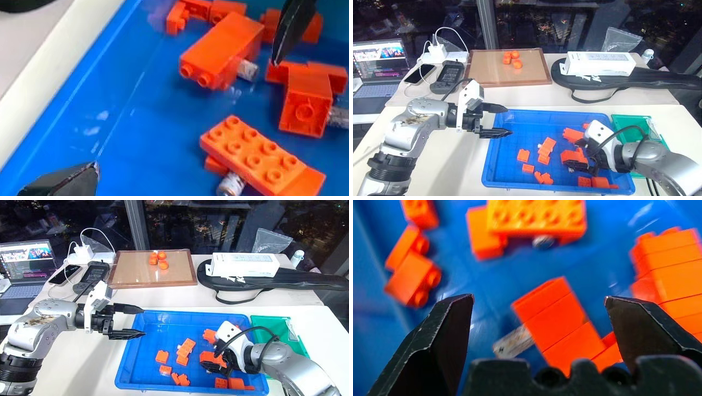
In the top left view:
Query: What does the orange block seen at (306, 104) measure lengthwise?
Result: It's 42 millimeters long.
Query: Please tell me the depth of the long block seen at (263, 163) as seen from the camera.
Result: I'd estimate 240 millimeters.
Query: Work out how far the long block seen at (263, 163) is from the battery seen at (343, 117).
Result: That's roughly 79 millimeters.
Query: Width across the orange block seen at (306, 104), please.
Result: Close to 29 millimeters.
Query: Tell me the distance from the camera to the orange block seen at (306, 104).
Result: Around 266 millimeters.
